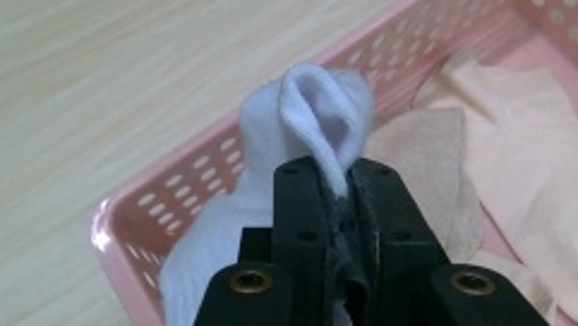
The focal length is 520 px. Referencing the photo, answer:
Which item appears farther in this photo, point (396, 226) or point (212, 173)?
point (212, 173)

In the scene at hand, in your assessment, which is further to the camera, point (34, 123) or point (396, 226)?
point (34, 123)

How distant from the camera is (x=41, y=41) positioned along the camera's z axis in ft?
1.144

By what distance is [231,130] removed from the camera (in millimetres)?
238

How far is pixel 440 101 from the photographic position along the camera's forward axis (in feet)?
1.027

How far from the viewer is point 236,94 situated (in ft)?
1.085

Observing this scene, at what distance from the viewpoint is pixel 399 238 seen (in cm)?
8.2

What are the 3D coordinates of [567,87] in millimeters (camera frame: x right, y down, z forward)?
(170, -46, 318)

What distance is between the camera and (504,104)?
1.017ft

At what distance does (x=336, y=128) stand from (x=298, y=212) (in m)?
0.031

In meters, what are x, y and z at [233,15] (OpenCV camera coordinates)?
(-0.037, -0.098, 0.349)

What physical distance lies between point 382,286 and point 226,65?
0.275 m

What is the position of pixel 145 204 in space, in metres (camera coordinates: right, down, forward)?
(-0.066, 0.019, 0.239)

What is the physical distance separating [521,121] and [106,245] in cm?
24.0

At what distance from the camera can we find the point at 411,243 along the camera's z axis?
0.080m

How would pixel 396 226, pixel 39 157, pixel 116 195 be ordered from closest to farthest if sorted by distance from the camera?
pixel 396 226
pixel 116 195
pixel 39 157

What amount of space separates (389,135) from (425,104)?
38 millimetres

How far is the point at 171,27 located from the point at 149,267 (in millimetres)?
176

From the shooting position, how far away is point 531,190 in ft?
0.968

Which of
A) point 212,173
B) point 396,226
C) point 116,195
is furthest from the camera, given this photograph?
point 212,173

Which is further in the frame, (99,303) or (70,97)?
(70,97)

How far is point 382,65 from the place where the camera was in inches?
11.25

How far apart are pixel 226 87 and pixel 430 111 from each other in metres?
0.126
